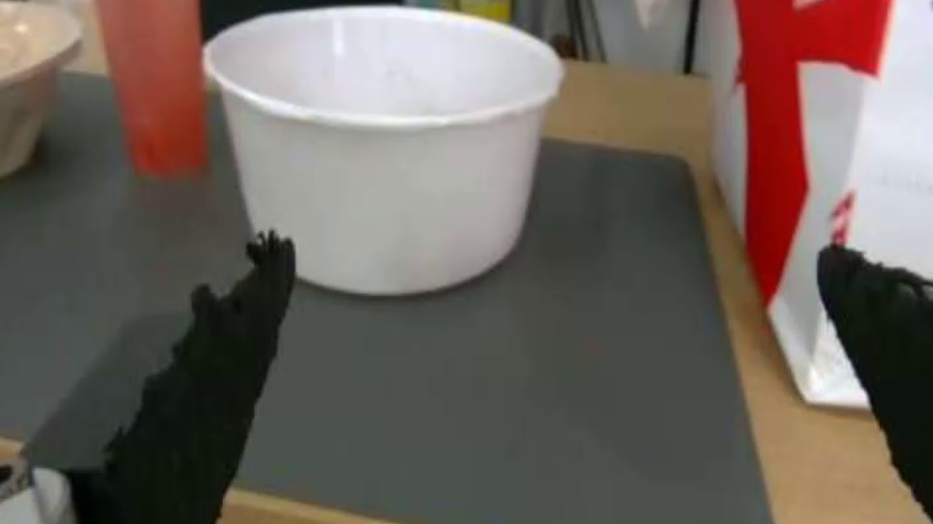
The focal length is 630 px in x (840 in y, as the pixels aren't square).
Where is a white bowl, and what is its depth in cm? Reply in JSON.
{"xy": [385, 127], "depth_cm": 32.2}
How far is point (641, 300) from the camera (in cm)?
41.0
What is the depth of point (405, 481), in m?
0.286
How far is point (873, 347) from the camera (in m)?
0.104
